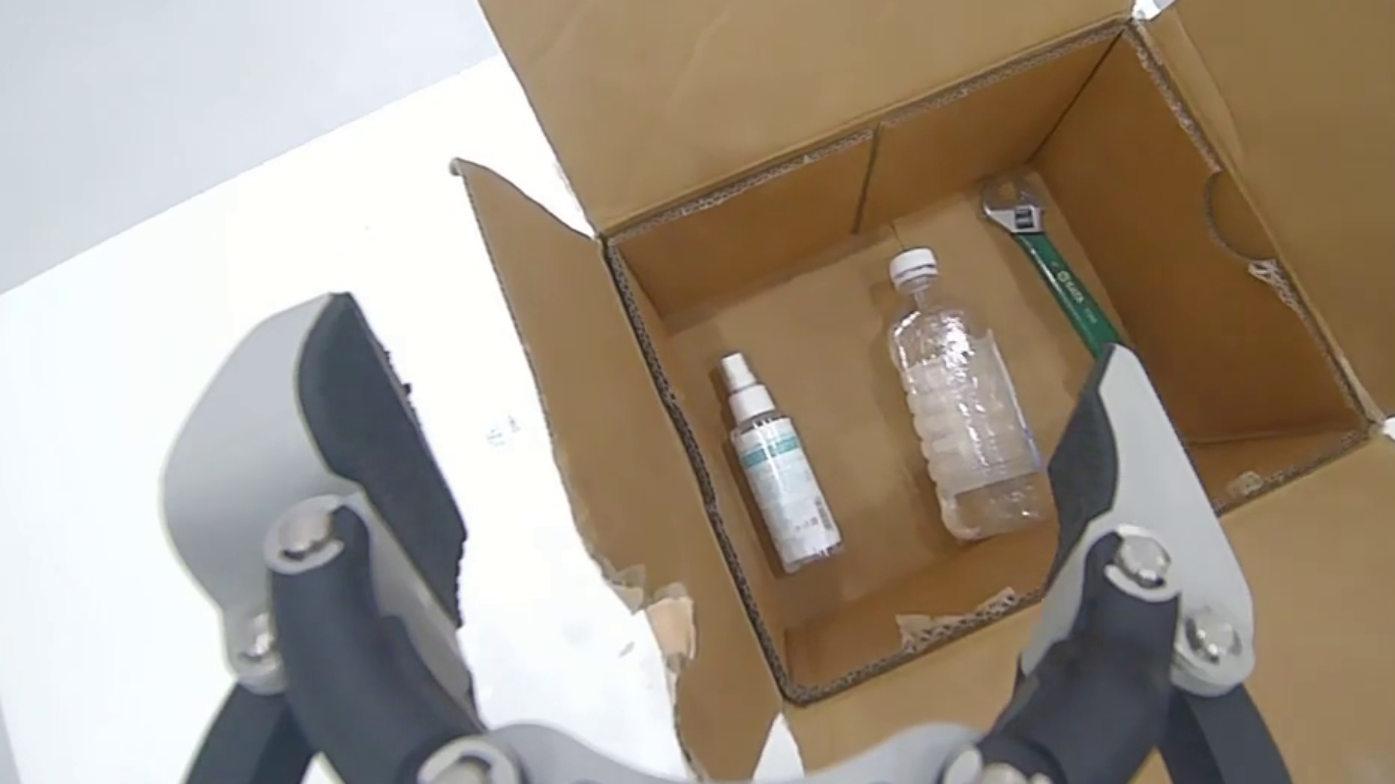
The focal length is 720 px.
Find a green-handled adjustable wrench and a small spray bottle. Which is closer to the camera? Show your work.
Green-handled adjustable wrench: at (1009, 204), depth ≈ 51.0 cm
Small spray bottle: at (770, 451), depth ≈ 44.6 cm
Comparison: 44.6 < 51.0
Closer: small spray bottle
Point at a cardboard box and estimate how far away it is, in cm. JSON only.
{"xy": [1335, 193], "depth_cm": 32.0}
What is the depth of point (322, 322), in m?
0.098
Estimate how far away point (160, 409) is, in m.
0.512
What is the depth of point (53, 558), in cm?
48.7
